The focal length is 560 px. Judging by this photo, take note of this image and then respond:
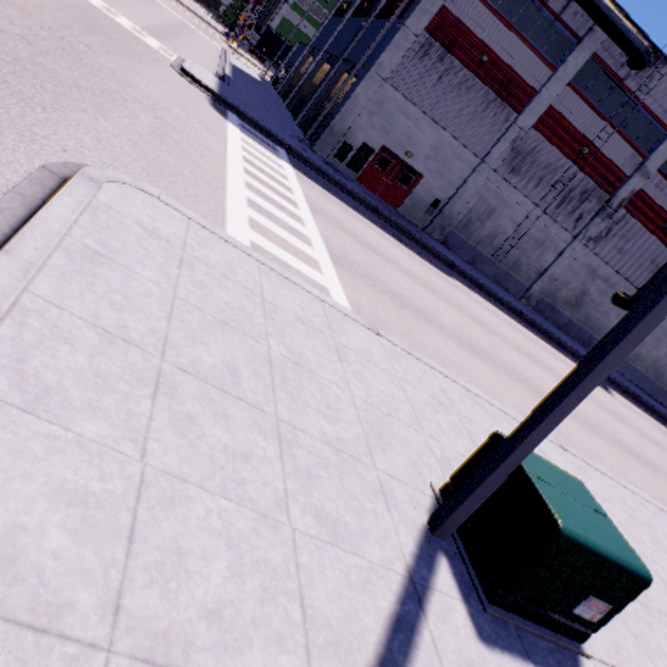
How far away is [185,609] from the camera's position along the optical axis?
3.39m

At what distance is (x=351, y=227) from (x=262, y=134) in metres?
6.99

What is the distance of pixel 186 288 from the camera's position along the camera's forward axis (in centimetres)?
637

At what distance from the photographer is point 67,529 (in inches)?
128

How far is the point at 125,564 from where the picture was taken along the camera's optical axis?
3333mm

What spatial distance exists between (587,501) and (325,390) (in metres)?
2.98

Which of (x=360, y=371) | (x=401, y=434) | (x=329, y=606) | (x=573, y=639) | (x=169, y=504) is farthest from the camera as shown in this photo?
(x=360, y=371)

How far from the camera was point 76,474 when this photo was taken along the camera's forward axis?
3.53 metres

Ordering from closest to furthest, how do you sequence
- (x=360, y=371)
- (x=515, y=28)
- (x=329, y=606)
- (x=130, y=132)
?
1. (x=329, y=606)
2. (x=360, y=371)
3. (x=130, y=132)
4. (x=515, y=28)

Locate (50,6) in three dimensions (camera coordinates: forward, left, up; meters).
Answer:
(15.06, 8.39, 9.70)

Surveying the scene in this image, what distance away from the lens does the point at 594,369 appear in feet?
16.8

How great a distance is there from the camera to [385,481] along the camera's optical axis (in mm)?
6028

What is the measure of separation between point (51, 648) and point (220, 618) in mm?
983

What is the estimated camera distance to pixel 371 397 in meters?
7.48

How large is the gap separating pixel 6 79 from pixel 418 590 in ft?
30.2

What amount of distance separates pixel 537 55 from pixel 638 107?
275 inches

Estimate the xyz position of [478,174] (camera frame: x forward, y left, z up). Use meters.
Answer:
(29.84, -7.90, 8.84)

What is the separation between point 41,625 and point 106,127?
9161mm

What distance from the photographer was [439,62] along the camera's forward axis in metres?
26.6

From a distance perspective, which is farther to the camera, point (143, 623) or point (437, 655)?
point (437, 655)

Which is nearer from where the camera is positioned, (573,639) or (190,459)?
(190,459)

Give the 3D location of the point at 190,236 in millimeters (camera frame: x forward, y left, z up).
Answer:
(7665, 1998, 1406)
